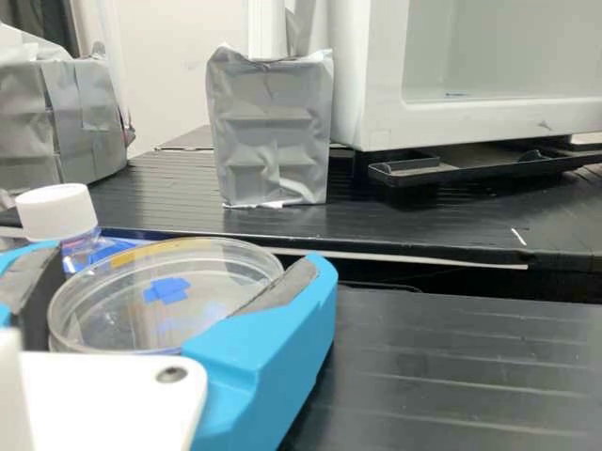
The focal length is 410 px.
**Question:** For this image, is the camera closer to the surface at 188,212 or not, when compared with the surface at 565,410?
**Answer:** nope

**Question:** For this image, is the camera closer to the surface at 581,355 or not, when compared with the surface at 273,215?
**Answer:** yep

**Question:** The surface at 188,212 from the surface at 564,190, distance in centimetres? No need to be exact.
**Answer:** 32

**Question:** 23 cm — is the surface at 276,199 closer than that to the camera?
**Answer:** nope

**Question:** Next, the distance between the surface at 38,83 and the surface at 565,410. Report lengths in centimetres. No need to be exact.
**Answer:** 41

